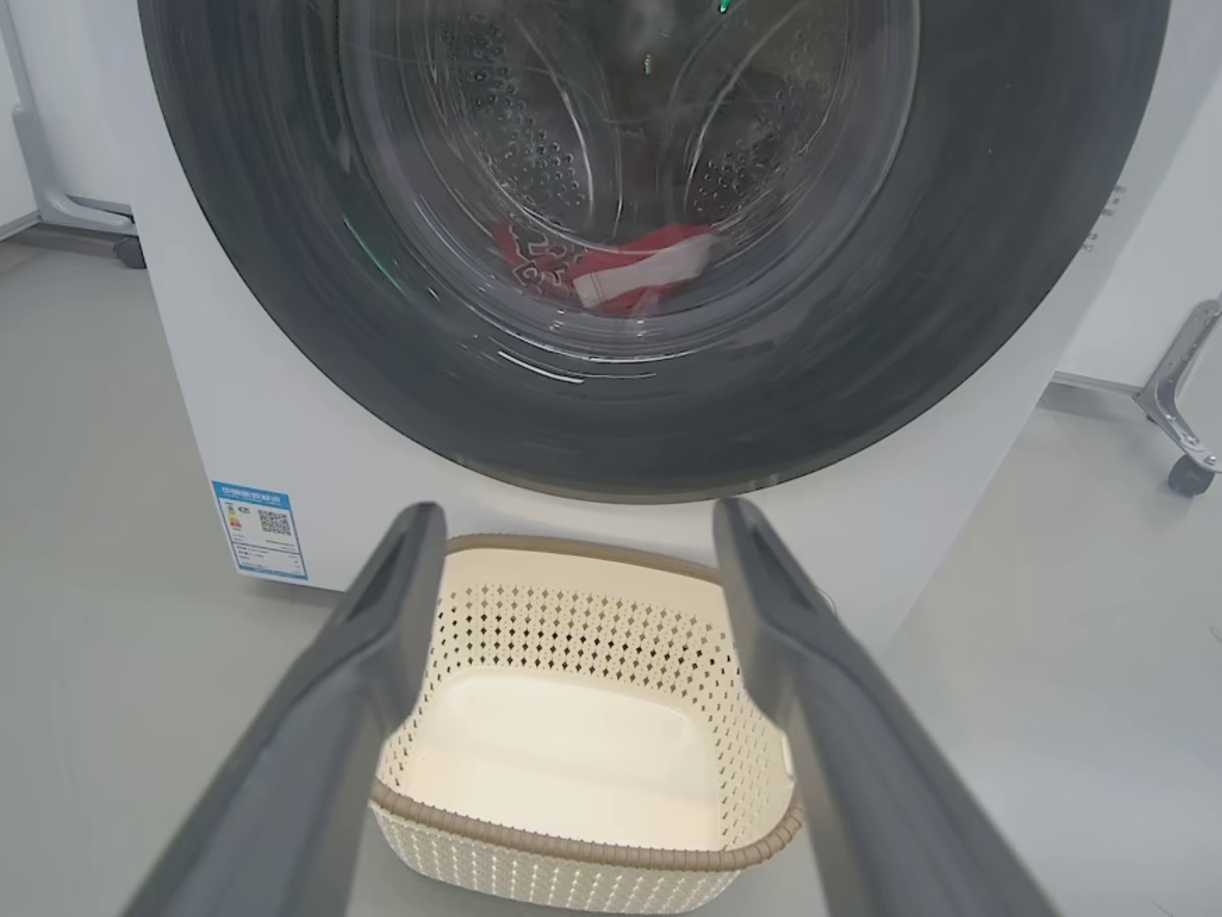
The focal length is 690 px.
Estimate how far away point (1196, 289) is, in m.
0.79
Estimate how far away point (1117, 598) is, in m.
0.64
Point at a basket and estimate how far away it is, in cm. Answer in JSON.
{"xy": [584, 772], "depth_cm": 45.9}
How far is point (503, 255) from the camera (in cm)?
36.0
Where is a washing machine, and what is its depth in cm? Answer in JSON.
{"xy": [627, 191], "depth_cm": 34.9}
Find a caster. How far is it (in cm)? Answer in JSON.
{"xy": [1187, 480], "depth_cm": 78.3}
